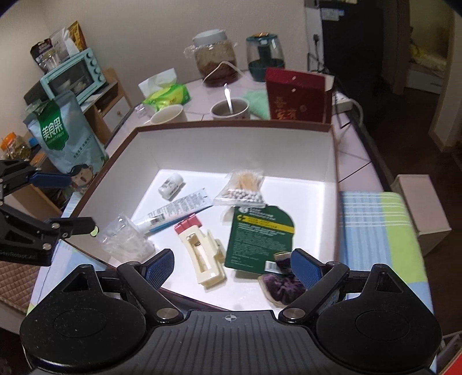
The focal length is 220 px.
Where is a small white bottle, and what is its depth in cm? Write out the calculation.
Location: (172, 184)
Opposite edges: (161, 196), (180, 175)
Apparent span = √((180 − 161)² + (196 − 175)²) = 28 px
Physical span ≈ 5.2 cm
Depth = focal length × physical span / apparent span = 220 × 5.2 / 28 = 40.9 cm
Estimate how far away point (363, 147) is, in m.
0.380
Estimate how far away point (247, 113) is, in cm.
43.7
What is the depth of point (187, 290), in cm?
28.0
